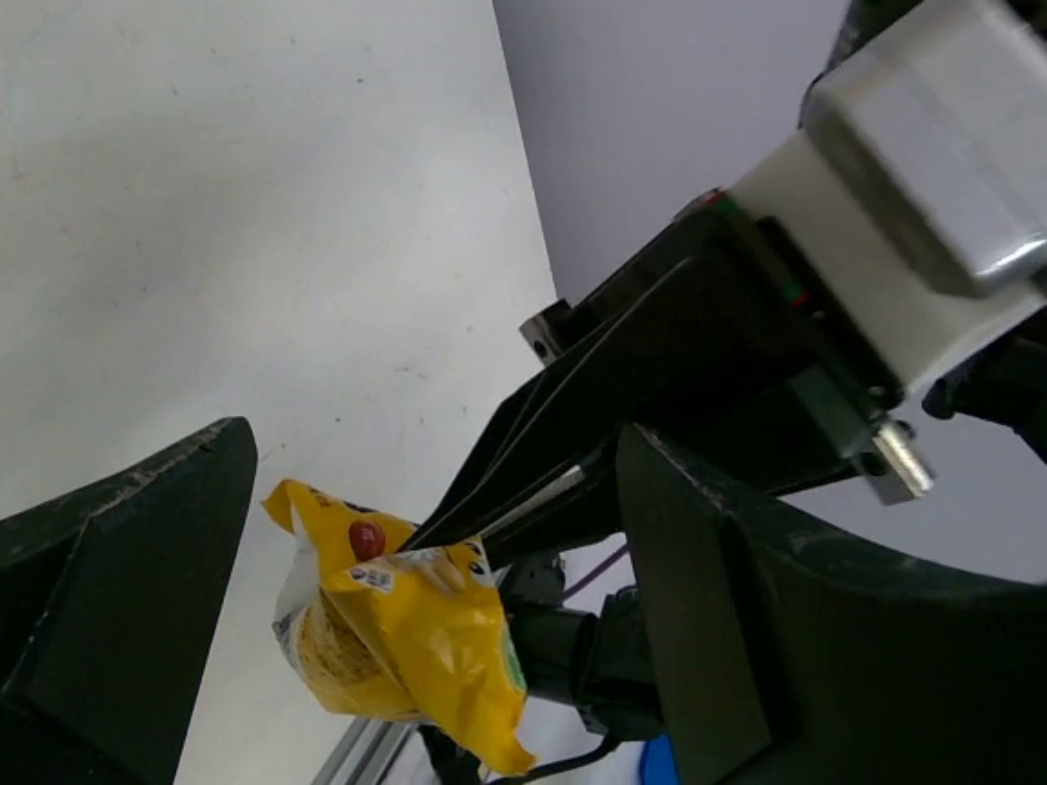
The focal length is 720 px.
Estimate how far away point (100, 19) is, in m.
0.258
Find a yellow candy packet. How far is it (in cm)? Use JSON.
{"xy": [395, 635], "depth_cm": 14.6}
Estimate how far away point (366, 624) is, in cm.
14.6
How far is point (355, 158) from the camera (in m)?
0.385
